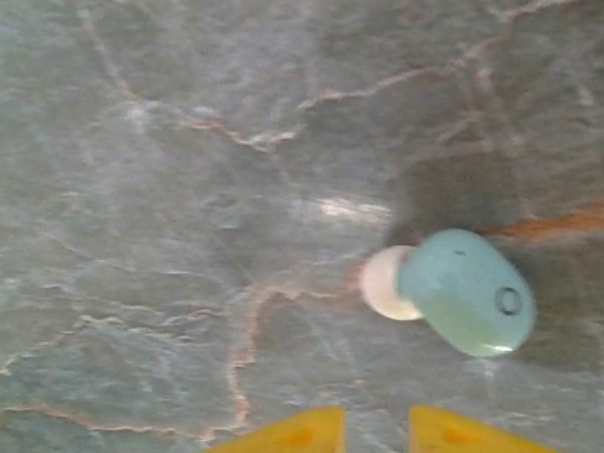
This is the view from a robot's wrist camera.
Can I get the width of the light teal earbud at 452,281 in cm? Answer in a sentence.
=> The width of the light teal earbud at 452,281 is 1.5 cm.
depth of the light teal earbud at 452,281
Answer in cm. Answer in a sentence.
=> Seen from the camera, the light teal earbud at 452,281 lies at a depth of 8.4 cm.
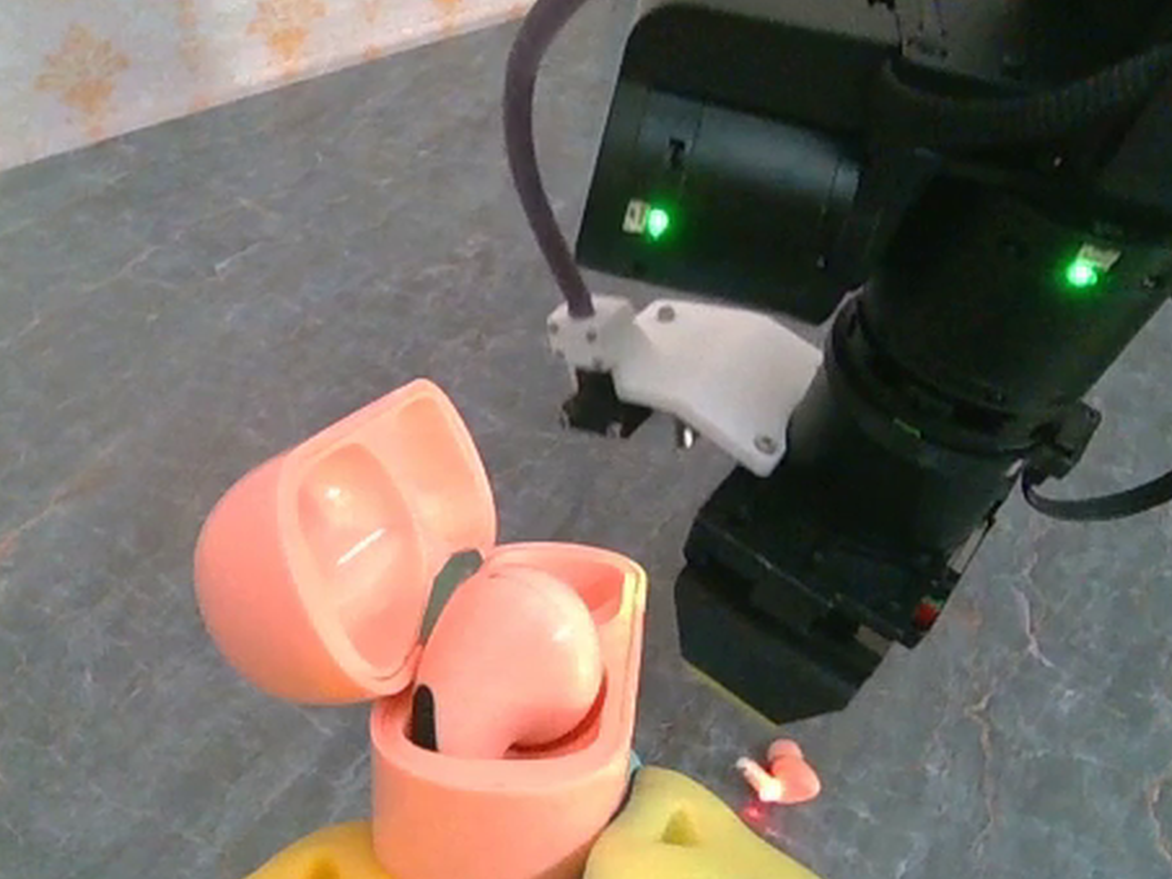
Can I get the width of the coral earbud at 512,667 in cm? Answer in a sentence.
=> The width of the coral earbud at 512,667 is 1.5 cm.
depth of the coral earbud at 512,667
Answer in cm. Answer in a sentence.
=> Seen from the camera, the coral earbud at 512,667 lies at a depth of 8.2 cm.
